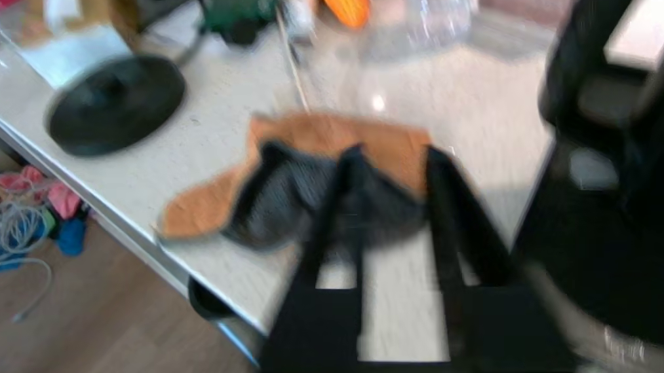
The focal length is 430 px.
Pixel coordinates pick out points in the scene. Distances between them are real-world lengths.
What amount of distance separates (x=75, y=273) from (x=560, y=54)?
5.647 ft

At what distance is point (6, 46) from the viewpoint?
1.883ft

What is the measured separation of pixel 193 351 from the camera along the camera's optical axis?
4.169 feet

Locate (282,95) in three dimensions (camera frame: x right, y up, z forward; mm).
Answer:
(-47, 88, 409)

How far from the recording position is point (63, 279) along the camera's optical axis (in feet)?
5.085

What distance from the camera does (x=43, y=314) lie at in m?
1.486

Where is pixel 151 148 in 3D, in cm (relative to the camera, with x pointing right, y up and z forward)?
(-16.5, 3.6, 40.1)

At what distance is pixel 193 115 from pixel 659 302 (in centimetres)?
39.3

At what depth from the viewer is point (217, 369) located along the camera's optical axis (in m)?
1.222

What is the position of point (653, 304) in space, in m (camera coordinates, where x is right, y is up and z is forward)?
(0.177, -0.065, 0.222)

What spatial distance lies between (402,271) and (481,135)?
13.4cm

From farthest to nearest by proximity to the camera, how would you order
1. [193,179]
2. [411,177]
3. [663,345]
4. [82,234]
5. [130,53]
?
[82,234], [130,53], [193,179], [411,177], [663,345]

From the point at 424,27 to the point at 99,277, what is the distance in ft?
4.941

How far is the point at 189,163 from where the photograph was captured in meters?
0.379

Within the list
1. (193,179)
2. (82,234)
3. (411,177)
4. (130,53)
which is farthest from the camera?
(82,234)

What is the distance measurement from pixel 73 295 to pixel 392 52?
4.991ft

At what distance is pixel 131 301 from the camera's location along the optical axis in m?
1.426

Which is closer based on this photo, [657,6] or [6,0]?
[657,6]

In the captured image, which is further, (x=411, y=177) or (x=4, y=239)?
(x=4, y=239)

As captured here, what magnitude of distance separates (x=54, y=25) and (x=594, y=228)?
20.15 inches

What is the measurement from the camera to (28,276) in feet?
5.234

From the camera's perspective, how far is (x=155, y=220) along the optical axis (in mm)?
347
